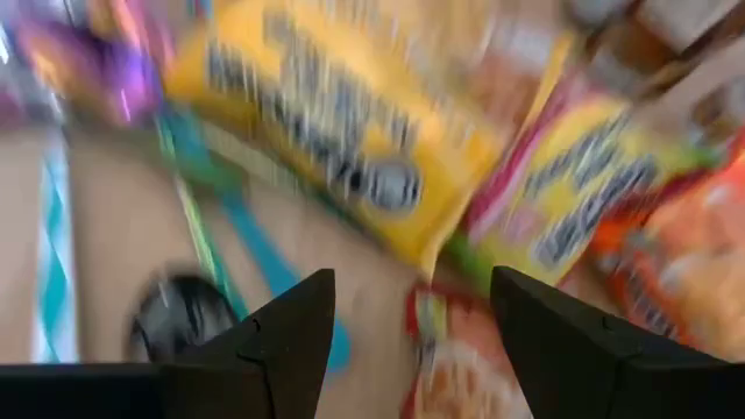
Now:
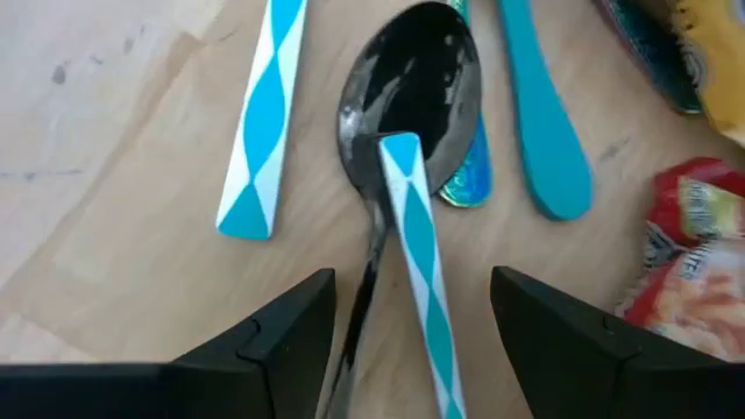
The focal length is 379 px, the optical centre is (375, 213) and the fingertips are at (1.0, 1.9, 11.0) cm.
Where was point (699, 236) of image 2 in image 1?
[430, 340]
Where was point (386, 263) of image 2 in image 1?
out of view
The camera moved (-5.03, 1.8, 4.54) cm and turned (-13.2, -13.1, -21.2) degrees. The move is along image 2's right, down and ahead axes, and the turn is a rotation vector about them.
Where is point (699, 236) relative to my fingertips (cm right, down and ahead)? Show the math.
In image 1: (430, 340)
Lens distortion: small
With the camera's turn undone = (430, 340) rotated by (13.2, 13.1, 21.2) degrees = (481, 280)
Parallax in x = 481 - 699 = -218 px
Pixels from centre = 481 - 375 = 106 px
Depth = (focal length · move right - pixels from centre · move ahead) / parallax = (379 · (-5.03) - 106 · 4.54) / (-218) = (-1906.37 - 481.24) / (-218) = -2387.61 / (-218) = 11.0 cm
Right of the camera = (x - centre x) · depth / focal length = (699 - 375) · 11.0 / 379 = 9.4 cm
Down from the camera = (y - centre y) · depth / focal length = (236 - 213) · 11.0 / 379 = 0.7 cm
From the fingertips = (right, down, depth) - fingertips = (9.4, 0.7, 11.0) - (1.0, 1.9, 11.0) = (8.4, -1.2, 0.0) cm
Is that point where the fingertips would close? no
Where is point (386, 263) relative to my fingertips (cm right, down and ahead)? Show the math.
In image 1: out of view, so can't triangulate
Estimated depth ≈ 11.2 cm
Right of the camera = (x - centre x) · depth / focal length = (386 - 375) · 11.2 / 379 = 0.3 cm
Down from the camera = (y - centre y) · depth / focal length = (263 - 213) · 11.2 / 379 = 1.5 cm
From the fingertips = (right, down, depth) - fingertips = (0.3, 1.5, 11.2) - (1.0, 1.9, 11.0) = (-0.7, -0.4, 0.2) cm
Is that point where the fingertips would close? yes
